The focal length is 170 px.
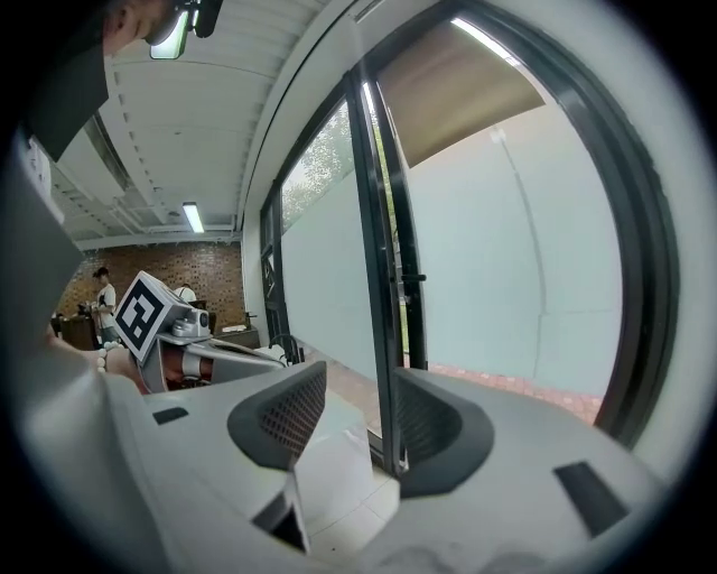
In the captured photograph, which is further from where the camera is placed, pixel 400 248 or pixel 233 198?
pixel 233 198

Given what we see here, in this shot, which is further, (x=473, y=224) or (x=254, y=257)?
(x=254, y=257)

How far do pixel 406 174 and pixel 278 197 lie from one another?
1858 millimetres

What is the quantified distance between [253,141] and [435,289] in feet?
6.629

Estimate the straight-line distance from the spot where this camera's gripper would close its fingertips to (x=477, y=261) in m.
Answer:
0.529

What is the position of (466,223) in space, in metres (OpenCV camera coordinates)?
(0.346, -0.195, 0.469)

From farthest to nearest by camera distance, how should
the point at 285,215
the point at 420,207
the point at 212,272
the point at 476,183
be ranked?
the point at 212,272
the point at 285,215
the point at 420,207
the point at 476,183

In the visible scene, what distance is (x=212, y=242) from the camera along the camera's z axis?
9.966 ft

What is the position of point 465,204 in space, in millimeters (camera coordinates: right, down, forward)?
(345, -259, 461)

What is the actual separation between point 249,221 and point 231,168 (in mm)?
1154

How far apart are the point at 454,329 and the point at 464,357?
0.108m

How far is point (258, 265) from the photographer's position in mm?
2792

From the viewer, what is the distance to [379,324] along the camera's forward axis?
664 mm

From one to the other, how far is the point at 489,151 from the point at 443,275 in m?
0.442

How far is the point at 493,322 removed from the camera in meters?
0.428

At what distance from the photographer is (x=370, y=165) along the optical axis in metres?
0.637

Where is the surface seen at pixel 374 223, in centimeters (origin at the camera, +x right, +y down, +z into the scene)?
(6.2, -24.2, 64.5)

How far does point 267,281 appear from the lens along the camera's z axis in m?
2.664

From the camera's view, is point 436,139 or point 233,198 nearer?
point 436,139

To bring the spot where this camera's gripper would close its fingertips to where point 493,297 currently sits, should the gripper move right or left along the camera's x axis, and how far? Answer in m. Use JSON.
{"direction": "right", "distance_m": 0.414}

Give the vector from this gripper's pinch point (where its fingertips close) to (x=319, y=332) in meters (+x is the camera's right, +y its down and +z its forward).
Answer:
(-0.314, 0.341, 1.208)

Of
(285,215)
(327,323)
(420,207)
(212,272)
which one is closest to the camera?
(420,207)

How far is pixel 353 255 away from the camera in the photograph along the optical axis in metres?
0.877

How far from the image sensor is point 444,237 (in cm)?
53.7

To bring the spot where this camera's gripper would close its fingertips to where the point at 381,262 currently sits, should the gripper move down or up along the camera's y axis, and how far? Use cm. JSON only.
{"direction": "up", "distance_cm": 13.6}

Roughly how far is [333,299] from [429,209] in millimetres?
773

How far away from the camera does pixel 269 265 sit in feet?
8.056
